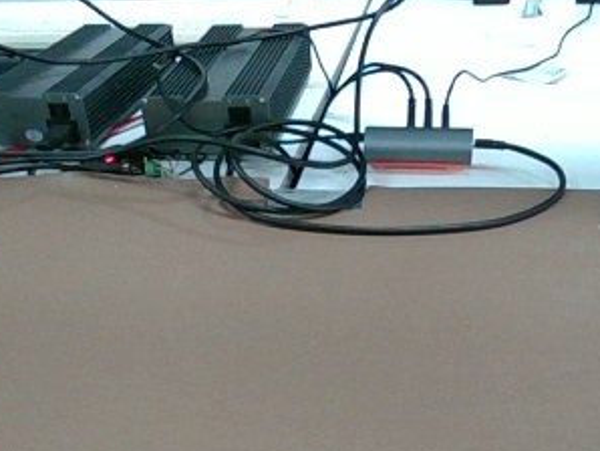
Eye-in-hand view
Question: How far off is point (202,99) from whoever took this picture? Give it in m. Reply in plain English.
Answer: Seen from the camera, point (202,99) lies at a depth of 0.728 m.

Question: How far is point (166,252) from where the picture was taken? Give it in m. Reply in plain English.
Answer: Relative to the camera, point (166,252) sits at a depth of 0.585 m.

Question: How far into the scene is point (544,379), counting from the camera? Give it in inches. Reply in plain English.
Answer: Point (544,379) is at a depth of 17.1 in.

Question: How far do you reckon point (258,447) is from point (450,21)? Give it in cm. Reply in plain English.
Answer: The estimated distance from point (450,21) to point (258,447) is 85.7 cm.

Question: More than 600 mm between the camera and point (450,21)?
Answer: yep

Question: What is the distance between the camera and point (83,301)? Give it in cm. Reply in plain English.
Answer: From the lens, point (83,301) is about 53.6 cm away.

